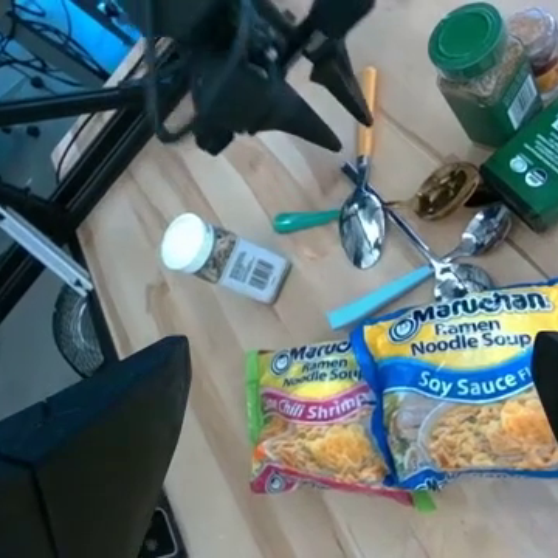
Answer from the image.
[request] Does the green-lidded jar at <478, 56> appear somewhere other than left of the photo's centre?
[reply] yes
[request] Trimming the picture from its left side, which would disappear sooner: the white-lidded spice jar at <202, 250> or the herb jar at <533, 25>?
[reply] the white-lidded spice jar
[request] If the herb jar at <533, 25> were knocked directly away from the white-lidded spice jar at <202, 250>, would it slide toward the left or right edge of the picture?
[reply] right
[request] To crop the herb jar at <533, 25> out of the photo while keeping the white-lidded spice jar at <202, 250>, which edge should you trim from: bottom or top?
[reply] top
